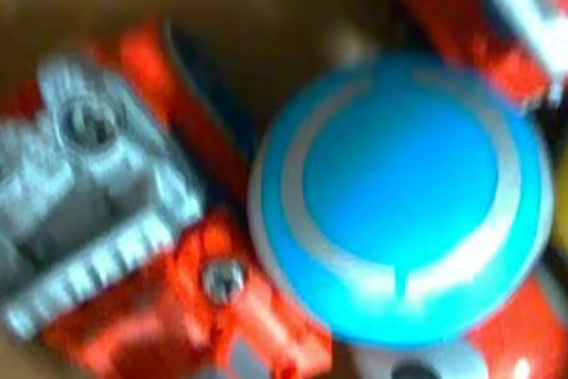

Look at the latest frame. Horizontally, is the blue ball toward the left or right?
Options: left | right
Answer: right
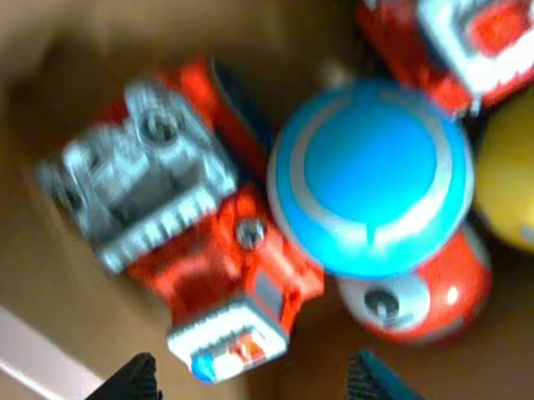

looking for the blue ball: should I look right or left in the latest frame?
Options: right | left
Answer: right
